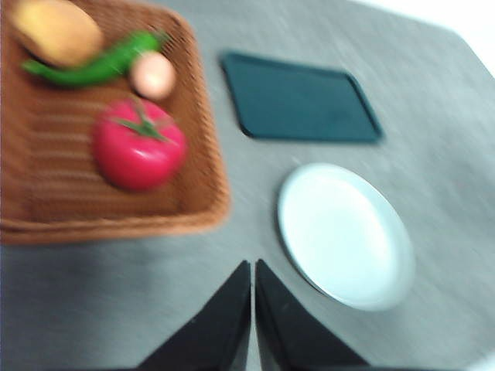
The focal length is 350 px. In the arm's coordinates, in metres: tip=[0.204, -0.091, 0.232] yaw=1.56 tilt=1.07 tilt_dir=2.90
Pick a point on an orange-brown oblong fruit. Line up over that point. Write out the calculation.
Orange-brown oblong fruit: pixel (56, 32)
Where the gripper would land: below the picture
Gap right in the picture ~ -0.149 m
Gap up in the picture ~ 0.263 m
Picture right, in the arm's axes = (cos(yaw), sin(yaw)) = (cos(1.56), sin(1.56)) = (0.011, 1.000)
Picture up, in the arm's axes = (-sin(yaw), cos(yaw)) = (-1.000, 0.011)
Move = gap right * picture right + gap up * picture up = -0.149 * (0.011, 1.000) + 0.263 * (-1.000, 0.011) = (-0.265, -0.146) m
Target = tip + move = (0.204, -0.091) + (-0.265, -0.146) = (-0.061, -0.237) m
Distance to move = sqrt((-0.265)**2 + (-0.146)**2) = 0.303 m
Lined up before the move (within 0.02 m)? 0.303 >= 0.02, so no
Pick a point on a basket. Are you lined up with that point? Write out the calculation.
Basket: pixel (66, 154)
Where the gripper would land: below the picture
Gap right in the picture ~ -0.117 m
Gap up in the picture ~ 0.182 m
Picture right, in the arm's axes = (cos(yaw), sin(yaw)) = (cos(1.56), sin(1.56)) = (0.011, 1.000)
Picture up, in the arm's axes = (-sin(yaw), cos(yaw)) = (-1.000, 0.011)
Move = gap right * picture right + gap up * picture up = -0.117 * (0.011, 1.000) + 0.182 * (-1.000, 0.011) = (-0.183, -0.115) m
Target = tip + move = (0.204, -0.091) + (-0.183, -0.115) = (0.021, -0.206) m
Distance to move = sqrt((-0.183)**2 + (-0.115)**2) = 0.216 m
Lined up (within 0.02 m)? 0.216 >= 0.02, so no
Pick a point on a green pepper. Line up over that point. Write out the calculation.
Green pepper: pixel (97, 66)
Where the gripper would land: below the picture
Gap right in the picture ~ -0.116 m
Gap up in the picture ~ 0.282 m
Picture right, in the arm's axes = (cos(yaw), sin(yaw)) = (cos(1.56), sin(1.56)) = (0.011, 1.000)
Picture up, in the arm's axes = (-sin(yaw), cos(yaw)) = (-1.000, 0.011)
Move = gap right * picture right + gap up * picture up = -0.116 * (0.011, 1.000) + 0.282 * (-1.000, 0.011) = (-0.283, -0.113) m
Target = tip + move = (0.204, -0.091) + (-0.283, -0.113) = (-0.079, -0.204) m
Distance to move = sqrt((-0.283)**2 + (-0.113)**2) = 0.305 m
Lined up before the move (within 0.02 m)? 0.305 >= 0.02, so no
